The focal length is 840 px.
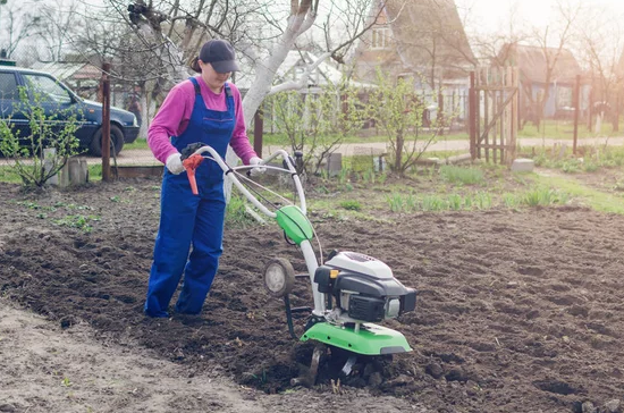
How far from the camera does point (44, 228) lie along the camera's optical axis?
7.93 m

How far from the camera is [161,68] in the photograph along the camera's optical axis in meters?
9.04

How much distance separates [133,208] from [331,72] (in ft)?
66.0

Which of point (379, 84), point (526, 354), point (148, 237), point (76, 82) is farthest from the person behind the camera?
point (76, 82)

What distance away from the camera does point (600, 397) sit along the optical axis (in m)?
3.83

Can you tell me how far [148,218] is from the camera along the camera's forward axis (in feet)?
28.2

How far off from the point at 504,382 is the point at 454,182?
28.5 feet

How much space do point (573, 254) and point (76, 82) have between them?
651 inches

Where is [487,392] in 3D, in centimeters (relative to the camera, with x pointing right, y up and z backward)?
(83, -88, -395)

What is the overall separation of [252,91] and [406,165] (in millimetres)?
5523

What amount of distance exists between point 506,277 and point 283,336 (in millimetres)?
2188

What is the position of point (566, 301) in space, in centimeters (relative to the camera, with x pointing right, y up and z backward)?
(171, -64, -559)

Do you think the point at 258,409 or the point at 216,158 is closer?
the point at 258,409

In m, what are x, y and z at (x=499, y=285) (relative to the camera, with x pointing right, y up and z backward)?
(1.34, -0.56, -5.95)

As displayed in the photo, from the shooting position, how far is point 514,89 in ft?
49.5

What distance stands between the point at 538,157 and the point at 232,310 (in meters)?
12.2

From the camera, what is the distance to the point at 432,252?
7057 mm

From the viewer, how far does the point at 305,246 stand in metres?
4.29

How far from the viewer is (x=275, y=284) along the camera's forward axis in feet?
14.3

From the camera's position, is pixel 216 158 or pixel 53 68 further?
pixel 53 68

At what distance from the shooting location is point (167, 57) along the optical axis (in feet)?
27.0

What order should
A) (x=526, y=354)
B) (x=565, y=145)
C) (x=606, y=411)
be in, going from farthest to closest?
(x=565, y=145)
(x=526, y=354)
(x=606, y=411)

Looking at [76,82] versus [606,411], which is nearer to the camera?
[606,411]
